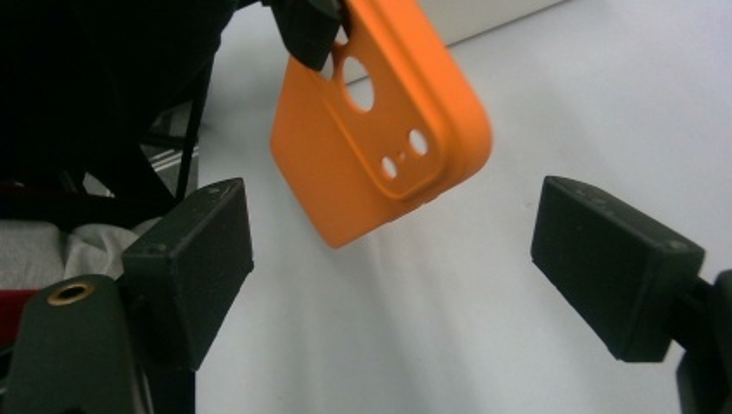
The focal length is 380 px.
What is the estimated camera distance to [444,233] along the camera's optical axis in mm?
254

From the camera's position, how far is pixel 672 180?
232 millimetres

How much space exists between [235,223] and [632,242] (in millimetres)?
80

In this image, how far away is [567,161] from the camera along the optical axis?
0.26m

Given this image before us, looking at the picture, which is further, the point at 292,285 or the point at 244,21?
the point at 244,21

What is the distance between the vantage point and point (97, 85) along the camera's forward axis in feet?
0.94

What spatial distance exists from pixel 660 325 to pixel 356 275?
0.20m

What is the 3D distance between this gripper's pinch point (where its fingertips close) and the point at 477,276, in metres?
0.14

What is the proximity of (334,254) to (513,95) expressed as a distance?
190 mm

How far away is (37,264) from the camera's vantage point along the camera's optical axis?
281mm

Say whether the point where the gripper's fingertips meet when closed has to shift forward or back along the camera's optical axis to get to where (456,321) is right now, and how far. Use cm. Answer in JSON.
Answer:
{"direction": "forward", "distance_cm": 11.0}

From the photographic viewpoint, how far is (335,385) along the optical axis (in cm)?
22.2

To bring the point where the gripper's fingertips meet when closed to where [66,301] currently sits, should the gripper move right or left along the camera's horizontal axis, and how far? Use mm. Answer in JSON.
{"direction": "left", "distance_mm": 56}

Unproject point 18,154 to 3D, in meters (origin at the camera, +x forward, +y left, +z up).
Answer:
(0.302, 0.282, 0.042)

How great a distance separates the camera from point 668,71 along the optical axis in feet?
0.90

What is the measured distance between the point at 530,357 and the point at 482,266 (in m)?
0.06

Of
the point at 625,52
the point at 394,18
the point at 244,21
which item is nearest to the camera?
the point at 394,18

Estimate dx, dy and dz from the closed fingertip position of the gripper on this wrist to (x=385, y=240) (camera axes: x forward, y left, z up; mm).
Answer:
(151, -5, -17)

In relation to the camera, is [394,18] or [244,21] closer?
[394,18]

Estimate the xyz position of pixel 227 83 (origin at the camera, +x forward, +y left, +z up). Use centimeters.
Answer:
(41.5, 15.3, 13.7)

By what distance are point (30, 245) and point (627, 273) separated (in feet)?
1.23

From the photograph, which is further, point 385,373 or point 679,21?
point 679,21

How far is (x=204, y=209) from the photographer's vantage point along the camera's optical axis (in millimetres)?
77

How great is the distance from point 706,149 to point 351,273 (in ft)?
0.79

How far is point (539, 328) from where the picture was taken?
209 millimetres

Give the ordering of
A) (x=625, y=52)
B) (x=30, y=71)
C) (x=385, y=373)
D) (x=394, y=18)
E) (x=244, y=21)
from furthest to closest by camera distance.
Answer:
(x=244, y=21) > (x=625, y=52) > (x=30, y=71) > (x=385, y=373) > (x=394, y=18)

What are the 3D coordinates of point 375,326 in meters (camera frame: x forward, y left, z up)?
(0.234, -0.006, -0.075)
